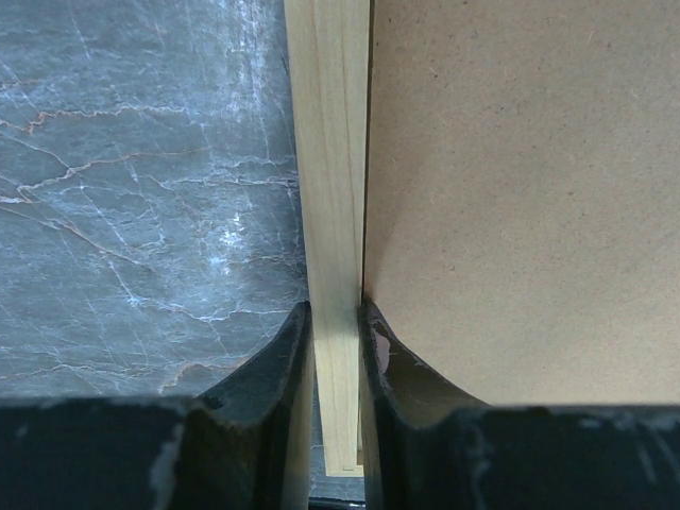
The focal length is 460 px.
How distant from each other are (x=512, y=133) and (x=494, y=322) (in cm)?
7.5

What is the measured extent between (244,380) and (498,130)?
82 mm

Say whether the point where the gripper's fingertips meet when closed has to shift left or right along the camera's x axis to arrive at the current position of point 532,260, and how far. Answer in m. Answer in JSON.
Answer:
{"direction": "right", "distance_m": 0.060}

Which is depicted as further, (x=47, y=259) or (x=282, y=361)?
(x=47, y=259)

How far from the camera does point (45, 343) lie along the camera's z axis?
18.3 cm

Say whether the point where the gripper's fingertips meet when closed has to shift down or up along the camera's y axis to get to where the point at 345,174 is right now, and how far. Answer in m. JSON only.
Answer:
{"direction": "up", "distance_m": 0.039}

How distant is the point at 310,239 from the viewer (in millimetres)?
129

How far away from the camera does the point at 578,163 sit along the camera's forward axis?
0.382 feet

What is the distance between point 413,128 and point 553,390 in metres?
0.140

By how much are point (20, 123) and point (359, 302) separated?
0.104 m

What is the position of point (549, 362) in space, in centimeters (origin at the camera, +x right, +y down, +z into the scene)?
(8.2, 4.2, 17.8)

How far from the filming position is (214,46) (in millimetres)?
101

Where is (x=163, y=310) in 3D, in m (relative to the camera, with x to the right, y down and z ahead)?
(-0.064, 0.020, 0.167)

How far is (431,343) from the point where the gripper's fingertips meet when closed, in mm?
43

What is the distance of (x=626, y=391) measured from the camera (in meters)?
0.191

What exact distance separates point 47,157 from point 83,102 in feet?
0.073

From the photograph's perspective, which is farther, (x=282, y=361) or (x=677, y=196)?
(x=677, y=196)

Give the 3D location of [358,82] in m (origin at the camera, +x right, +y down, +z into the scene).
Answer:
(0.004, -0.037, 0.099)

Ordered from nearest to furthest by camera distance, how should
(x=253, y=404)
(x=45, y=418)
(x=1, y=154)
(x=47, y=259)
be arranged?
(x=45, y=418), (x=253, y=404), (x=1, y=154), (x=47, y=259)

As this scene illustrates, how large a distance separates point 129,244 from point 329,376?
84 mm

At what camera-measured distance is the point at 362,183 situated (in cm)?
11.6

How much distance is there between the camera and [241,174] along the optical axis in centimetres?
12.5

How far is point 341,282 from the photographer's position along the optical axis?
0.140 m

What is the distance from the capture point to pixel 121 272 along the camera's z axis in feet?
0.501

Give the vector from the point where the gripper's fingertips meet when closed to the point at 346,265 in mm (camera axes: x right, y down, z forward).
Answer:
(3, -16, -14)

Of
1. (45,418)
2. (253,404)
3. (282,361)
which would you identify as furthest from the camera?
(282,361)
